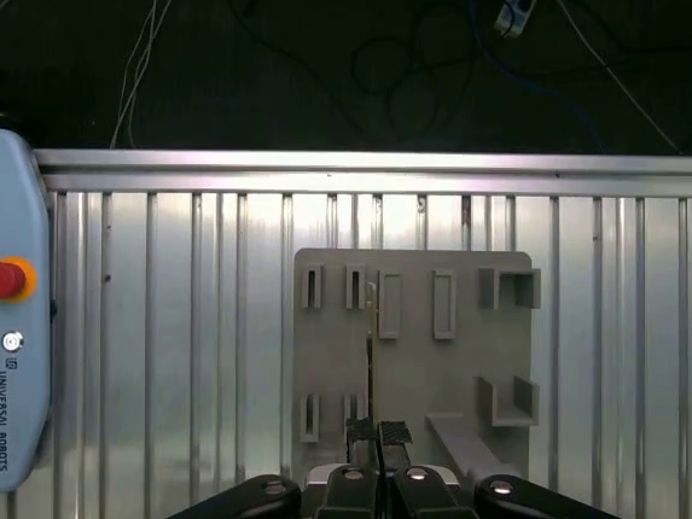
Question: What depth does the camera see the surface at 69,118 at?
Answer: 1240mm

Question: distance from camera to the grey fixture plate seen at 414,371?
Answer: 415mm

Question: Along the viewing direction, how far away is the surface at 301,109?
Answer: 1259mm

Question: Guess how far the surface at 228,471 is from the lens.
Answer: 418mm

Question: Which has more distance from the camera: the surface at 484,377 or the surface at 610,45?
Answer: The surface at 610,45

Question: So which is further, the surface at 114,262 or the surface at 582,38?
Answer: The surface at 582,38

Question: How far apart are the grey fixture plate seen at 414,371 and the surface at 582,38 in real space, point to point?
Answer: 1257mm

